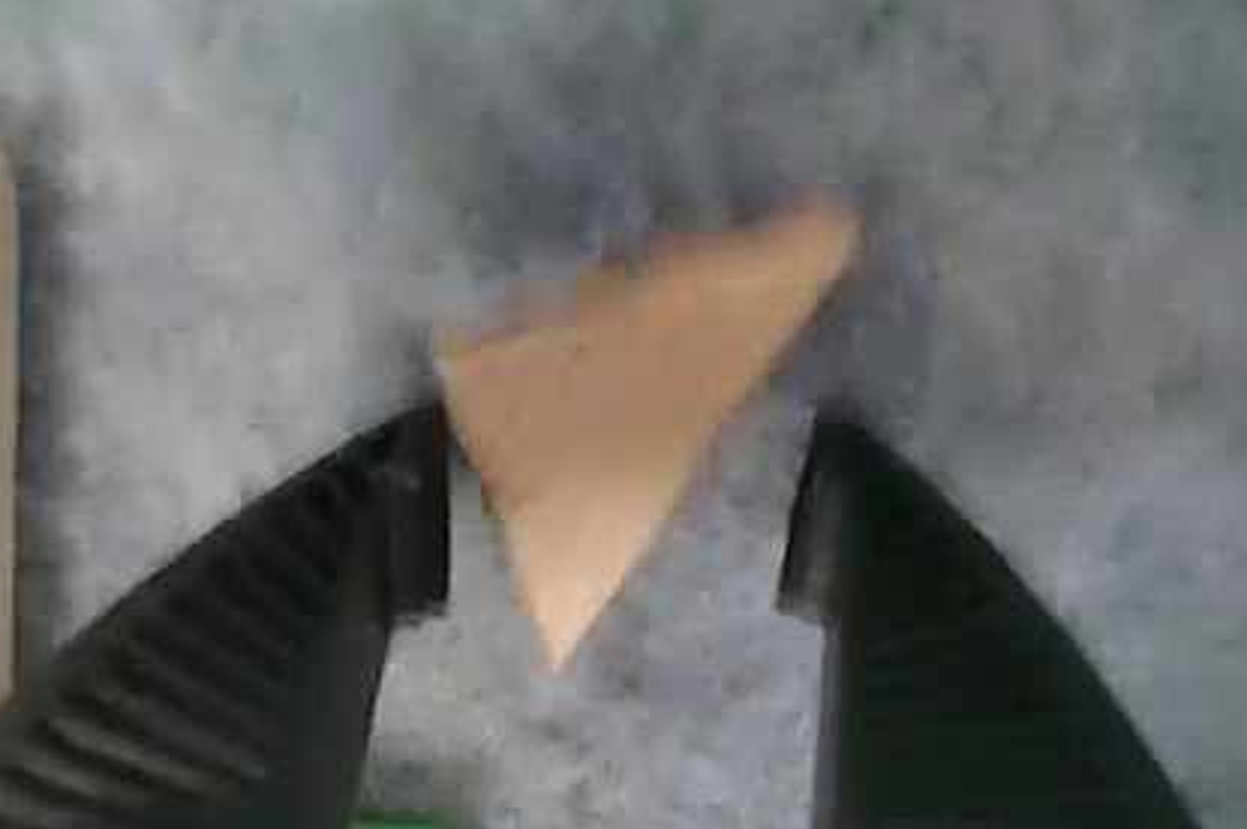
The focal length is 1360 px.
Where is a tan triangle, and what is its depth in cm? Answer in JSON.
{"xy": [593, 403], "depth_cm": 11.2}
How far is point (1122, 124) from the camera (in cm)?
10.6
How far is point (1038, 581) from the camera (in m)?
0.123
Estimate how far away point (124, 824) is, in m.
0.079
